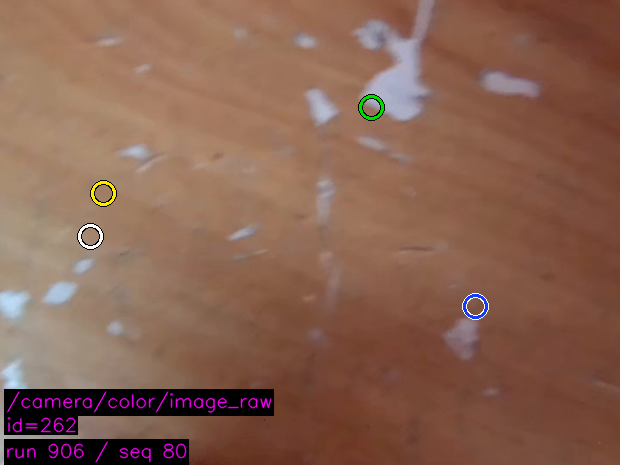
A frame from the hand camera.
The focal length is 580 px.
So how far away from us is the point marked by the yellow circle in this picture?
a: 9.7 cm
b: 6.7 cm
a

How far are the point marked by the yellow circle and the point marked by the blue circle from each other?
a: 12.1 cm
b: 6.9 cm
b

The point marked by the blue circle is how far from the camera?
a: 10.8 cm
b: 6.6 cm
a

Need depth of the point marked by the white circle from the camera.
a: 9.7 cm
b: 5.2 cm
a

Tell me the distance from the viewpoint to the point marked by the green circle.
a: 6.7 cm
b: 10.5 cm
b

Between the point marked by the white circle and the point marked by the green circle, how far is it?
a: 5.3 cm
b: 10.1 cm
a

